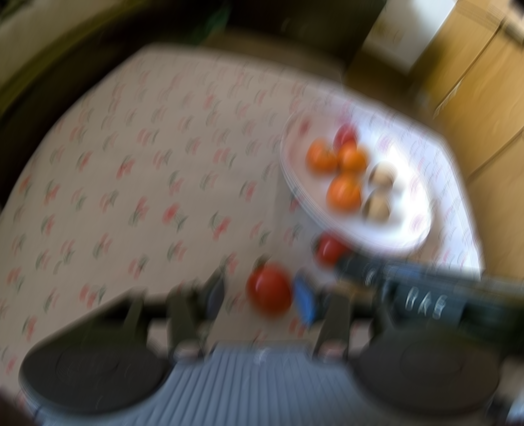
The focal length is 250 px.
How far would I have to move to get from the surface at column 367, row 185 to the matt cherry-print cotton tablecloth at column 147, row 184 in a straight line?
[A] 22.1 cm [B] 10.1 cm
A
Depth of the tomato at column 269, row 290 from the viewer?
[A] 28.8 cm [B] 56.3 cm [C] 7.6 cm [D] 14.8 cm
D
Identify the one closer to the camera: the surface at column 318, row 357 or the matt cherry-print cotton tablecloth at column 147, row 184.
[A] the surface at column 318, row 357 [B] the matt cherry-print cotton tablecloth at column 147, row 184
A
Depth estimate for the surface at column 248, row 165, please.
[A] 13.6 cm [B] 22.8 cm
B
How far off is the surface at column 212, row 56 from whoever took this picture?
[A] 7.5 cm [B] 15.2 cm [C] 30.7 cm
C
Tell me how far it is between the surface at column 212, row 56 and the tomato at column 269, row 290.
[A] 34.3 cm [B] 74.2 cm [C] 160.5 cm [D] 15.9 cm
A
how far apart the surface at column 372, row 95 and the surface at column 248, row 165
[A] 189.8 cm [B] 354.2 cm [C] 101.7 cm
C
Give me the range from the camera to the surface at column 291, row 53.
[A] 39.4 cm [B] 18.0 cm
A
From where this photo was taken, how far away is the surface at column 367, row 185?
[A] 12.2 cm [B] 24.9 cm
B
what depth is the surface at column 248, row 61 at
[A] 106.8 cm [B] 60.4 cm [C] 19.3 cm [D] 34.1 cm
D
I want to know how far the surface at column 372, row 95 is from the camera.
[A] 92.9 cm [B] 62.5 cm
A
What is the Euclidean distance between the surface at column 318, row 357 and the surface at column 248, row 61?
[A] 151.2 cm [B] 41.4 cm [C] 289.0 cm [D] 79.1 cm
B
